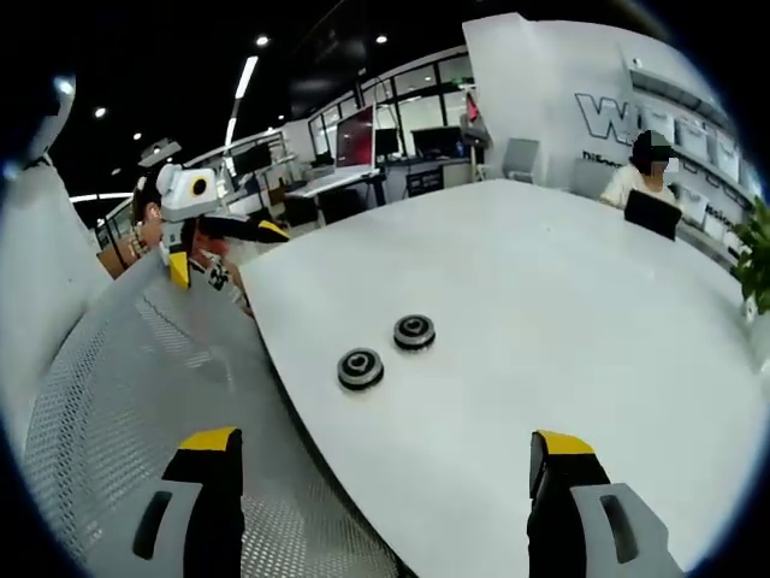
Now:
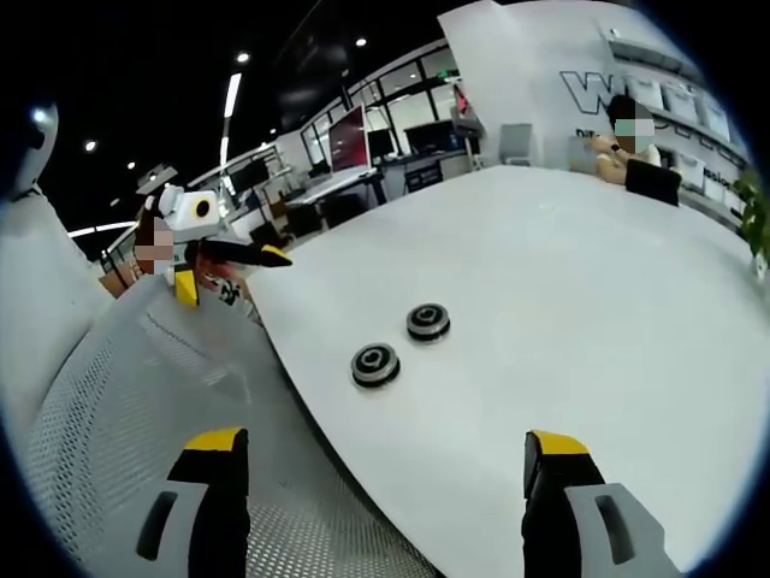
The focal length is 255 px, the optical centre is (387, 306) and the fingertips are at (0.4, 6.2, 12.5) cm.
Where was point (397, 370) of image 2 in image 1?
[381, 375]
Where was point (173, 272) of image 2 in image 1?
[168, 254]
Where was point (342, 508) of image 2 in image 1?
[316, 500]
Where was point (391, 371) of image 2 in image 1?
[375, 376]
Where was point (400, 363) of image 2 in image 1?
[384, 369]
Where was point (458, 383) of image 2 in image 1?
[439, 394]
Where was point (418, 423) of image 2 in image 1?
[398, 428]
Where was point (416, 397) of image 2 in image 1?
[400, 404]
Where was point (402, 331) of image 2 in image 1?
[388, 339]
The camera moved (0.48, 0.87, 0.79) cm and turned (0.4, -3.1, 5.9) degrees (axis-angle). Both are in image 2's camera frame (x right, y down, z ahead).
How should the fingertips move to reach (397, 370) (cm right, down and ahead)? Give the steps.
In image 1: (381, 375)
Lens distortion: small
Without the rotation = (381, 375) rotated by (-0.4, 3.1, -5.9) degrees = (402, 377)
Shift in y = 377 - 370 = 7 px, too small to triangulate
Estimated depth ~ 21.8 cm
Right of the camera = (x - centre x) * depth / focal length = (397 - 387) * 21.8 / 255 = 0.9 cm
Down from the camera = (y - centre y) * depth / focal length = (370 - 306) * 21.8 / 255 = 5.5 cm
From the fingertips = (right, down, depth) - fingertips = (0.9, 5.5, 21.8) - (0.4, 6.2, 12.5) = (0.5, -0.7, 9.3) cm
Between the fingers? no
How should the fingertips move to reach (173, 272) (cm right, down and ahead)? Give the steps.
In image 1: (168, 254)
Lens distortion: too large to triangulate
Estimated depth ~ 19.1 cm
Right of the camera ~ -22.0 cm
Down from the camera ~ -3.5 cm
From the fingertips = (right, down, depth) - fingertips = (-22.0, -3.5, 19.1) - (0.4, 6.2, 12.5) = (-22.4, -9.7, 6.6) cm
Between the fingers? no
